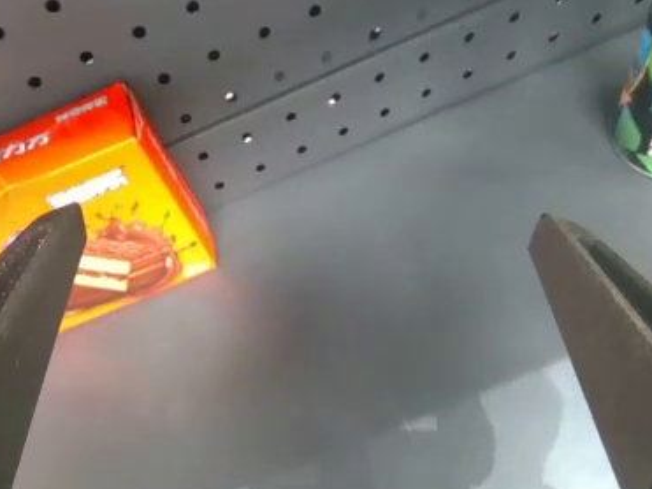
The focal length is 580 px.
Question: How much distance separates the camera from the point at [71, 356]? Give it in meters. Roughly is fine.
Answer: 0.28 m.

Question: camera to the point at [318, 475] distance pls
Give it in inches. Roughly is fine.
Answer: 9 in.

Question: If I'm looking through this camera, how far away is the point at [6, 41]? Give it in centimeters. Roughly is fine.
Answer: 21 cm.

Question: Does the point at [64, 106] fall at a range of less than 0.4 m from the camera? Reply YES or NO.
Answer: YES.

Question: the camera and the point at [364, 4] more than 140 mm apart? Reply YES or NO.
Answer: YES.

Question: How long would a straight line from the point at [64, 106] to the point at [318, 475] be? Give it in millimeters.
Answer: 190 mm.

